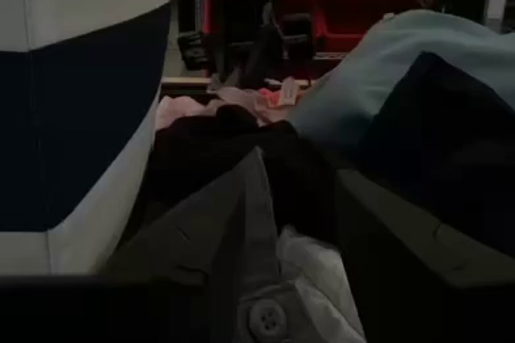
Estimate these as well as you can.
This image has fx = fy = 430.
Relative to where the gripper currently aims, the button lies zero centimetres to the left and nine centimetres down.
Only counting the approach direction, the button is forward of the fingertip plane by four centimetres.
